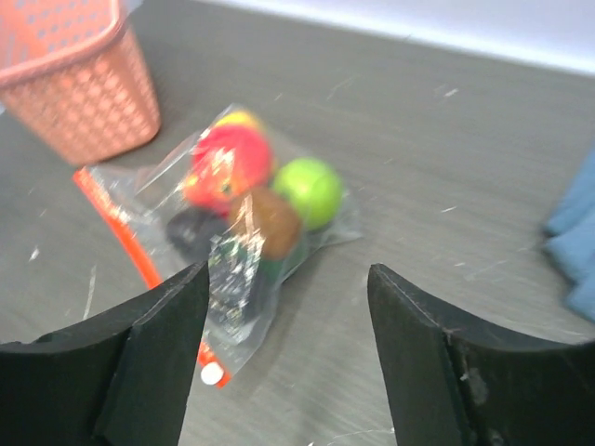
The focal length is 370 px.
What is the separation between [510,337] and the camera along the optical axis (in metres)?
0.072

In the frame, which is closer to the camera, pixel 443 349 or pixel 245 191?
pixel 443 349

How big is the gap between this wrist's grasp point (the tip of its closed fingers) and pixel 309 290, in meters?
0.259

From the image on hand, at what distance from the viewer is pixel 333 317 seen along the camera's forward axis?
38.3 cm

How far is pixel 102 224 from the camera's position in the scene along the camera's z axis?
49.1 cm

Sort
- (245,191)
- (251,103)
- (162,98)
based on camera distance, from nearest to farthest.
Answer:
(245,191)
(251,103)
(162,98)

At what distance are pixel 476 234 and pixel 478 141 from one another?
0.144 m

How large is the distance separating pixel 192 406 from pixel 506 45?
2.194ft

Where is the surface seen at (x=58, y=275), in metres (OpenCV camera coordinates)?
(-0.297, 0.061, 0.458)

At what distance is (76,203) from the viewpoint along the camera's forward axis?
51.9 centimetres

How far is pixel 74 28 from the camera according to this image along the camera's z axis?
0.614 metres

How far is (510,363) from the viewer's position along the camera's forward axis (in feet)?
0.167

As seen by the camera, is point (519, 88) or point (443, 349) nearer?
point (443, 349)

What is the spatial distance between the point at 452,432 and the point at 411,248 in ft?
1.157

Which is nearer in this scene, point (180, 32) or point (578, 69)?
point (578, 69)

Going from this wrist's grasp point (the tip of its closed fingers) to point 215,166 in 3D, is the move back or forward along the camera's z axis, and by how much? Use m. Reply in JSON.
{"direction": "forward", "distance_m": 0.197}

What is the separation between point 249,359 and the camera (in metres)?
0.372

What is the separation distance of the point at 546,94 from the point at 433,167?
20.9 centimetres

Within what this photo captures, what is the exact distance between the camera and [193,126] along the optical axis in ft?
1.865

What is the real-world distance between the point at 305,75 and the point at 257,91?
0.084 metres

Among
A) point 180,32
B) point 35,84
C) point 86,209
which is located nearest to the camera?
point 35,84

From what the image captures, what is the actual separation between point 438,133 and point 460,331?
47.2cm

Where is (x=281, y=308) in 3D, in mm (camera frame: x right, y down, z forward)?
(-12, 89, 396)

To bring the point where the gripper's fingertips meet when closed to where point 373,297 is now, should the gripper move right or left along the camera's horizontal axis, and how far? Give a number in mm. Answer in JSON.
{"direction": "right", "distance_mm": 33}

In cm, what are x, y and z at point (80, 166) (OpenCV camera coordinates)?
(-32.5, -9.3, 55.5)

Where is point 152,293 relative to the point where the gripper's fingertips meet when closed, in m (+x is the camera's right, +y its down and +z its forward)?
(-0.040, 0.002, -0.040)

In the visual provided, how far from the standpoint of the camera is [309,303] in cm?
39.5
